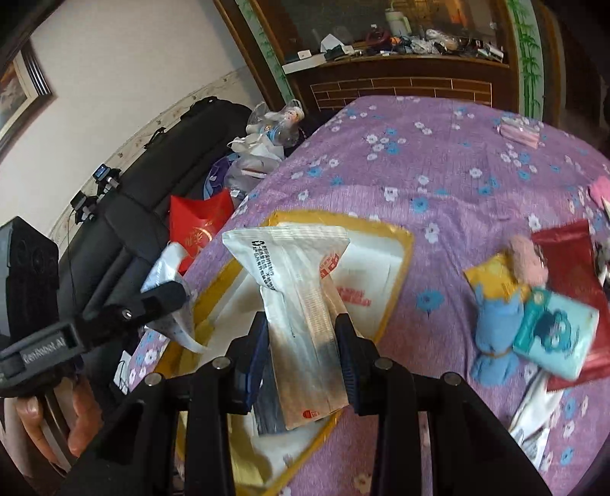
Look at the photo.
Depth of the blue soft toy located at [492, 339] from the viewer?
0.122 m.

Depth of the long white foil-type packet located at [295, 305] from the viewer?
0.107 m.

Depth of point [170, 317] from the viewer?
0.129 m.

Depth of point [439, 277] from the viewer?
0.206 m.

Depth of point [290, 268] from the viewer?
0.115 m.

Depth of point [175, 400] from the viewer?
0.064 m.

